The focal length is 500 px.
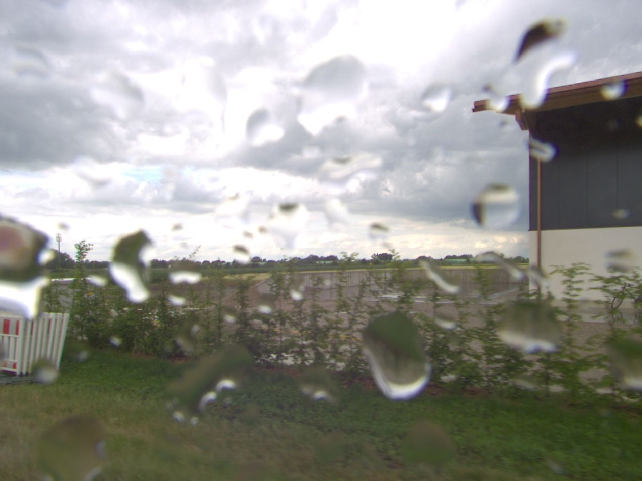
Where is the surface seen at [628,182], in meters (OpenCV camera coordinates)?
(11.72, -2.09, 20.02)

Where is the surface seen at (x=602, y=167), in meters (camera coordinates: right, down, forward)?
(10.98, -2.70, 20.49)

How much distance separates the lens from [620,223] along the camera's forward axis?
20.0 metres

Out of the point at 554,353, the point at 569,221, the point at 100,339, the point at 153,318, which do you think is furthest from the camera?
the point at 569,221

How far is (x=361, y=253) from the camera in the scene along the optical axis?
25.1ft

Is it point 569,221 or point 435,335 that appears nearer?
point 435,335

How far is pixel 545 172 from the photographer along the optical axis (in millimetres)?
21385

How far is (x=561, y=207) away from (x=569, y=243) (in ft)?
4.75

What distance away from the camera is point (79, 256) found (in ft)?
35.0

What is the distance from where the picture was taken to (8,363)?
8.28m

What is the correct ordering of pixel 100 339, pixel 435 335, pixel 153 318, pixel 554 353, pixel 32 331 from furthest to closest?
pixel 100 339, pixel 153 318, pixel 32 331, pixel 435 335, pixel 554 353

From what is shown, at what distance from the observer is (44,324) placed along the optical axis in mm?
8620

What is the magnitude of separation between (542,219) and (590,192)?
6.36 ft

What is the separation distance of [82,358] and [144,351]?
118cm

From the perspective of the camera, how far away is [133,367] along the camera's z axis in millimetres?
8849

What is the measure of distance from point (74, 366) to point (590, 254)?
19.1 meters

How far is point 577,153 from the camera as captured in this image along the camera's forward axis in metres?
20.9

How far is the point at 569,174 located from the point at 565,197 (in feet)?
3.01

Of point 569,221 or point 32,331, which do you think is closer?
point 32,331

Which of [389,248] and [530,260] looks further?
[530,260]

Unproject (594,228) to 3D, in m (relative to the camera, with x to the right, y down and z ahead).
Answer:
(10.72, -0.43, 20.45)

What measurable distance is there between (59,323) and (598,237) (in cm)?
1953

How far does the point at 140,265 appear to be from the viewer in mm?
9720
